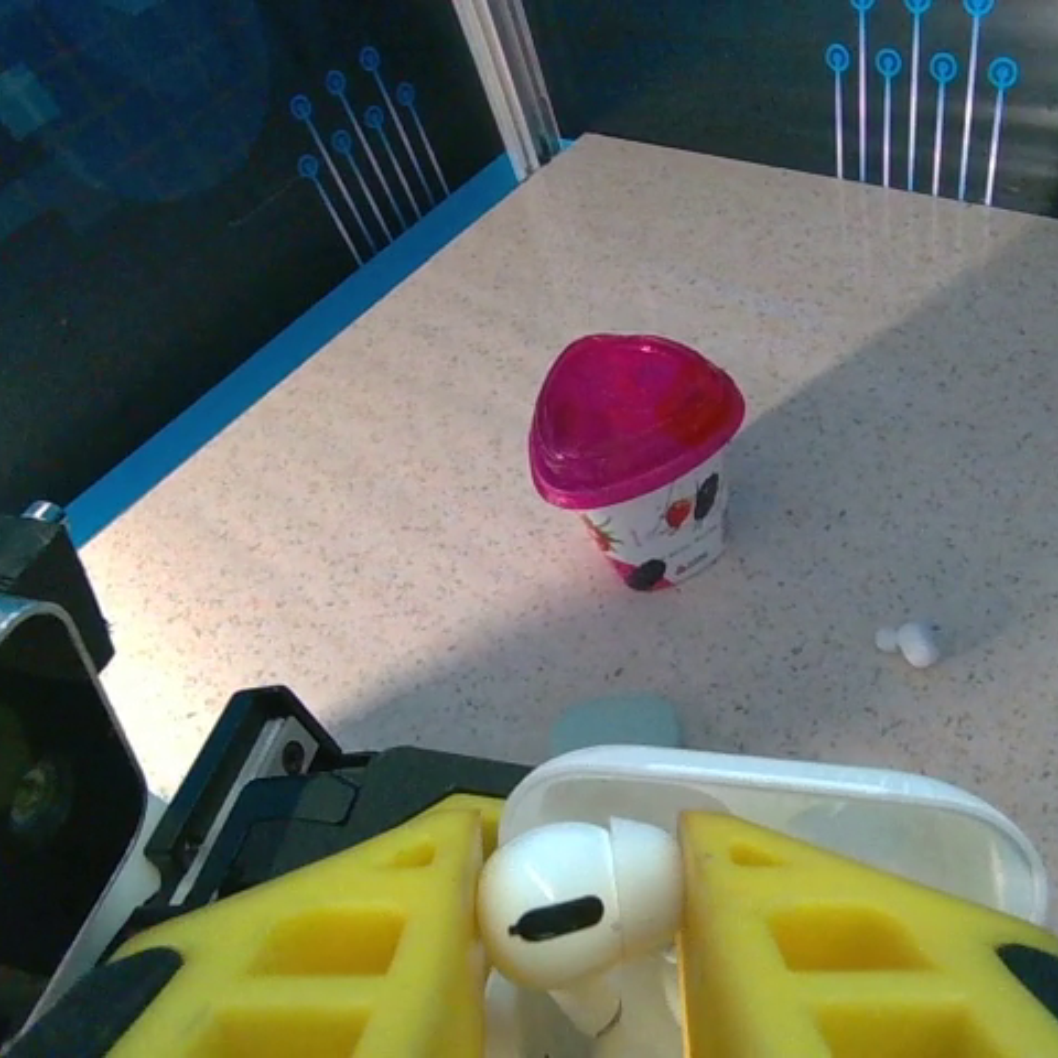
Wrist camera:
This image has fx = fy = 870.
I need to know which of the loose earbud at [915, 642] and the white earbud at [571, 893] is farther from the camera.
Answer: The loose earbud.
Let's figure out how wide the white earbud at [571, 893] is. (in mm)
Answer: 18 mm.
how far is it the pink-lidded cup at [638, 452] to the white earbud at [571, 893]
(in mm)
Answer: 300 mm.
